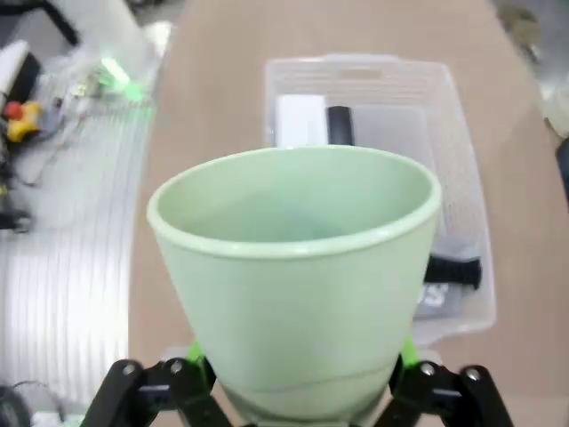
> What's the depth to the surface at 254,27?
About 46.0 cm
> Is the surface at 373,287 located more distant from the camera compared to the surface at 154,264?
No
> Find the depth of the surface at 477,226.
About 30.6 cm
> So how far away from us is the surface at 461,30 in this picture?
About 37.6 cm
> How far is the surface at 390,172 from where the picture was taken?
About 10.0 cm
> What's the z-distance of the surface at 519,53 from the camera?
About 34.4 cm
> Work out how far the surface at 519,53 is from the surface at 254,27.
About 42.6 cm
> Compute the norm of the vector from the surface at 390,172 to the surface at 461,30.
About 46.0 cm
